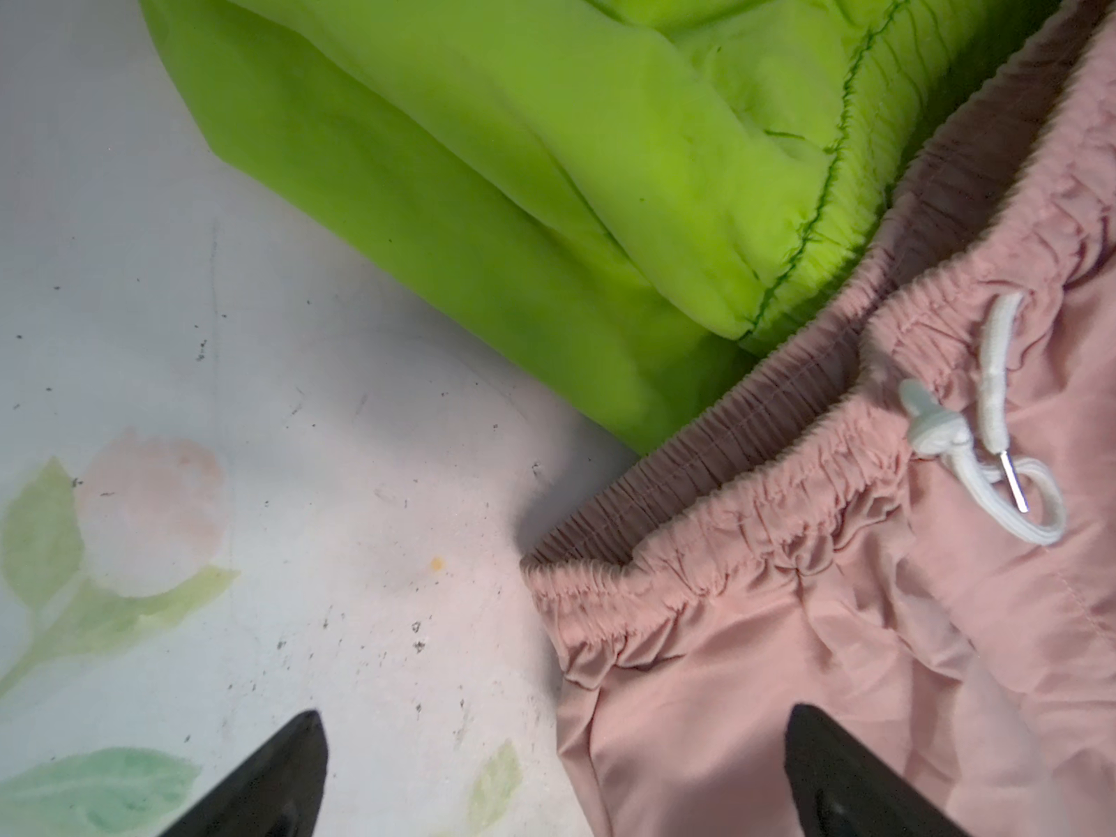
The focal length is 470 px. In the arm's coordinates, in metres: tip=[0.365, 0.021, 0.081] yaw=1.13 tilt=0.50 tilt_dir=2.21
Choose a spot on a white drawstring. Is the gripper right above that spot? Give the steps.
White drawstring: at (989, 434)
Spot straight below the gripper: (499, 602)
Offset right in the image ≈ 0.122 m
Offset up in the image ≈ 0.054 m
Image right, in the arm's axes = (cos(yaw), sin(yaw)) = (cos(1.13), sin(1.13)) = (0.427, 0.904)
Image up, in the arm's axes = (-sin(yaw), cos(yaw)) = (-0.904, 0.427)
Move = offset right × image right + offset up × image up = 0.122 × (0.427, 0.904) + 0.054 × (-0.904, 0.427) = (0.003, 0.133) m
New position = tip + move = (0.365, 0.021) + (0.003, 0.133) = (0.368, 0.154) m
Distance to move = √(0.003² + 0.133²) = 0.133 m
Lined up (within 0.02 m)? 0.133 ≥ 0.02, so no
